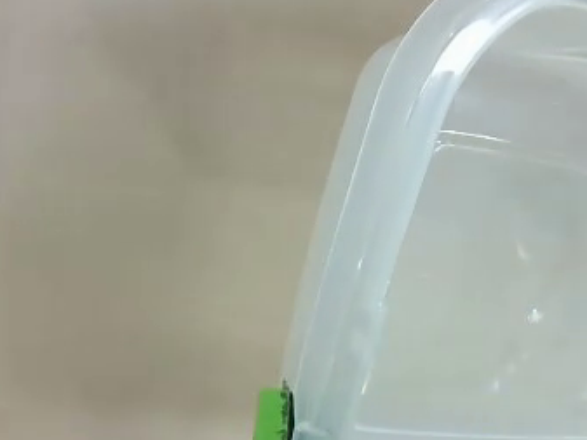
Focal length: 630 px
(1) Where along the depth axis is the surface at (333, 47), counting from the camera?
Solution: 0.311 metres
(2) Estimate the distance that separates the surface at (234, 353) and the surface at (260, 171).
Solution: 0.104 metres
(3) Depth to the surface at (201, 359), please.
Solution: 0.341 metres
